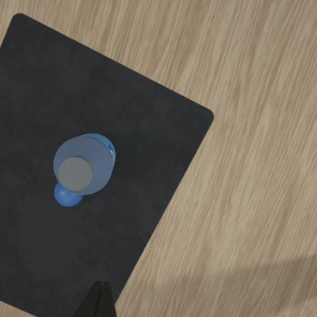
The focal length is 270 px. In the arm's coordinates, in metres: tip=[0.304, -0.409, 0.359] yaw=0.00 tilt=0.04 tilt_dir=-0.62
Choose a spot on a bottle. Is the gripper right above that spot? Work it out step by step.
Bottle: at (81, 167)
Where the gripper would land: (118, 165)
Offset right in the picture ≈ -0.030 m
Offset up in the picture ≈ 0.020 m
Picture right, in the arm's axes = (cos(yaw), sin(yaw)) = (cos(0.00), sin(0.00)) = (1.000, 0.000)
Picture up, in the arm's axes = (-sin(yaw), cos(yaw)) = (0.000, 1.000)
Move = offset right * picture right + offset up * picture up = -0.030 * (1.000, 0.000) + 0.020 * (0.000, 1.000) = (-0.030, 0.020) m
New position = tip + move = (0.304, -0.409) + (-0.030, 0.020) = (0.274, -0.389) m
Distance to move = sqrt((-0.030)^2 + 0.020^2) = 0.036 m
Lined up (within 0.02 m)? 0.036 >= 0.02, so no
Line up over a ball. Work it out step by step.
Ball: at (66, 196)
Where the gripper would land: (118, 165)
Offset right in the picture ≈ -0.067 m
Offset up in the picture ≈ -0.036 m
Picture right, in the arm's axes = (cos(yaw), sin(yaw)) = (cos(0.00), sin(0.00)) = (1.000, 0.000)
Picture up, in the arm's axes = (-sin(yaw), cos(yaw)) = (0.000, 1.000)
Move = offset right * picture right + offset up * picture up = -0.067 * (1.000, 0.000) + (-0.036) * (0.000, 1.000) = (-0.067, -0.036) m
New position = tip + move = (0.304, -0.409) + (-0.067, -0.036) = (0.237, -0.445) m
Distance to move = sqrt((-0.067)^2 + (-0.036)^2) = 0.076 m
Lined up before the move (within 0.02 m)? 0.076 >= 0.02, so no
